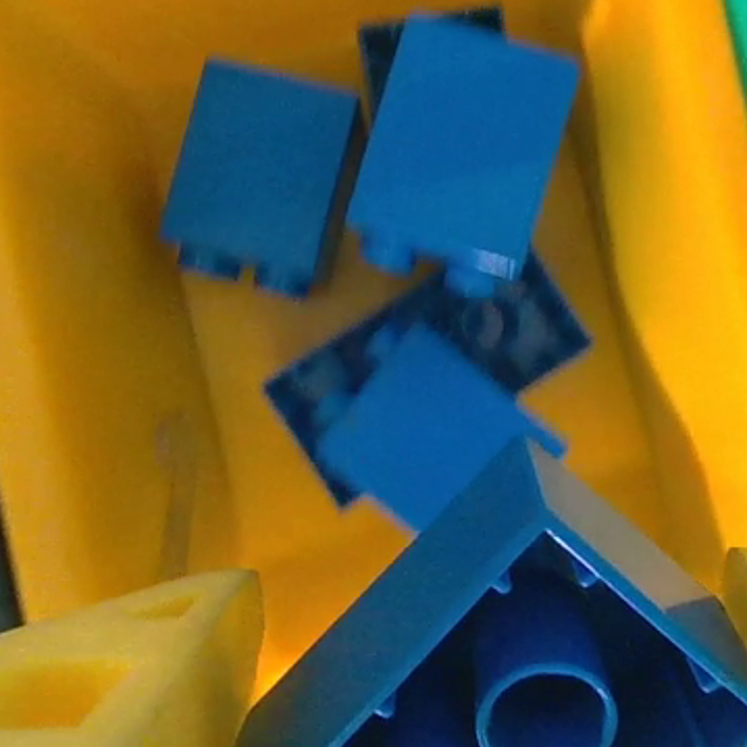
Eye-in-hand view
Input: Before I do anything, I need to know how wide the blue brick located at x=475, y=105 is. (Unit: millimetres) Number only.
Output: 31
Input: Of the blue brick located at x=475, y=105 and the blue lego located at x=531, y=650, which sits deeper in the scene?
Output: blue brick
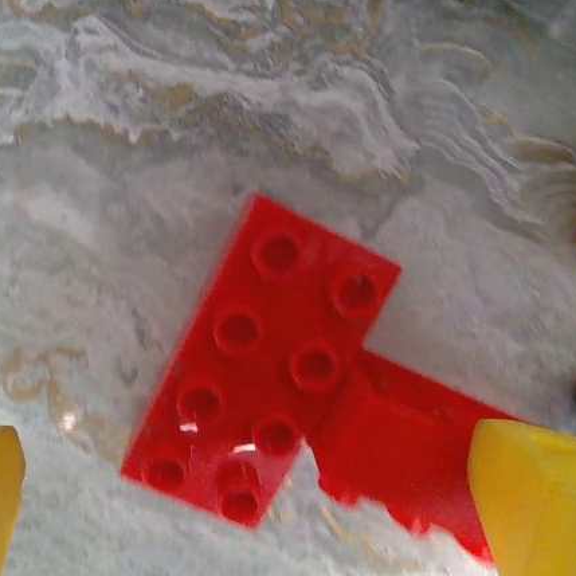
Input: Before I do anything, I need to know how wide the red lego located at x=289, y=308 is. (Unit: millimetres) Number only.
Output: 32
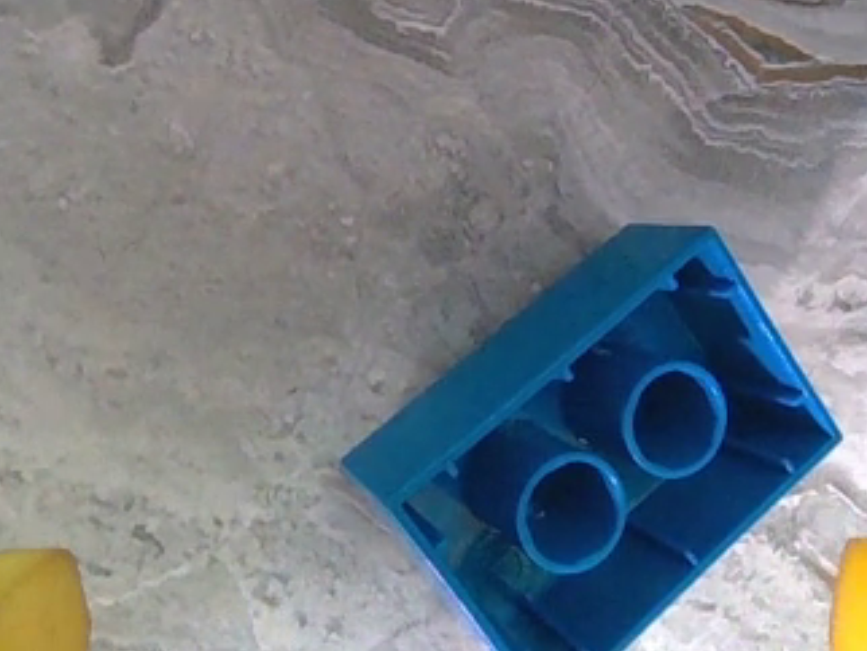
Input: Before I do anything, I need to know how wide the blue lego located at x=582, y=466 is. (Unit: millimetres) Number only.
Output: 49
